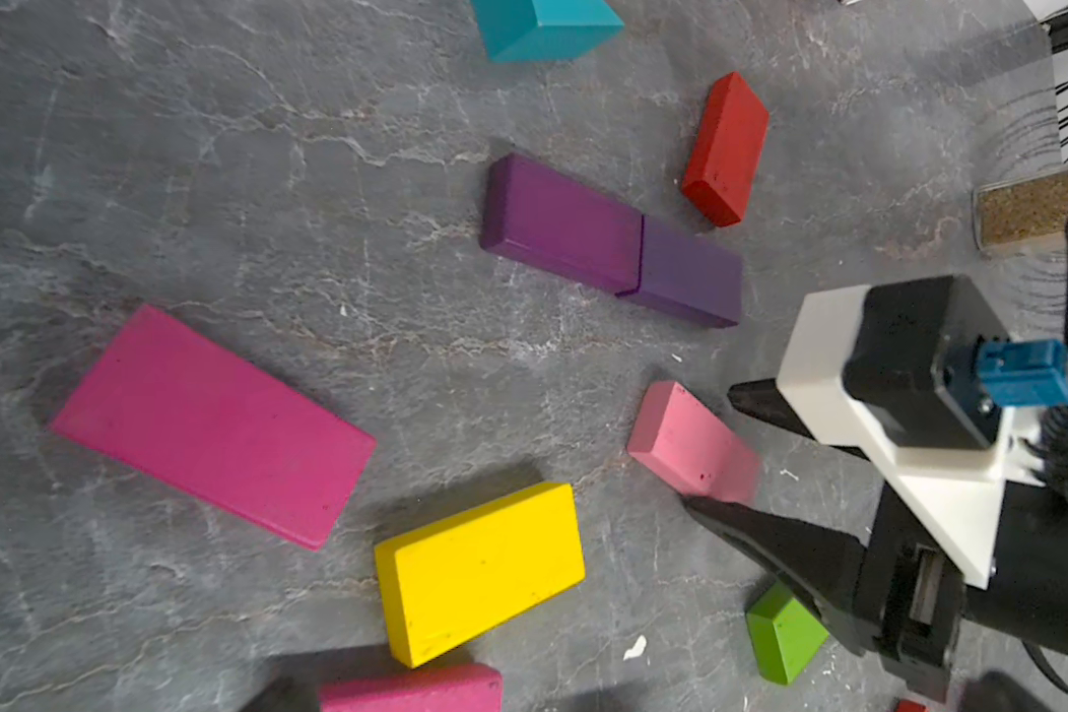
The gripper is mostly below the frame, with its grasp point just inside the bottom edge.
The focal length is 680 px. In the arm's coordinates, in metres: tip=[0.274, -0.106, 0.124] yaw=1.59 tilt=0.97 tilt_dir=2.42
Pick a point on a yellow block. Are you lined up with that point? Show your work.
Yellow block: at (495, 558)
Where the gripper would land, going straight down: (316, 588)
Error right in the image ≈ 0.044 m
Error up in the image ≈ 0.004 m
Image right, in the arm's axes = (cos(yaw), sin(yaw)) = (cos(1.59), sin(1.59)) = (-0.019, 1.000)
Image up, in the arm's axes = (-sin(yaw), cos(yaw)) = (-1.000, -0.019)
Move = error right * image right + error up * image up = 0.044 * (-0.019, 1.000) + 0.004 * (-1.000, -0.019) = (-0.005, 0.044) m
Goal = tip + move = (0.274, -0.106) + (-0.005, 0.044) = (0.269, -0.062) m
Distance to move = sqrt((-0.005)^2 + 0.044^2) = 0.044 m
Lined up (within 0.02 m)? 0.044 >= 0.02, so no
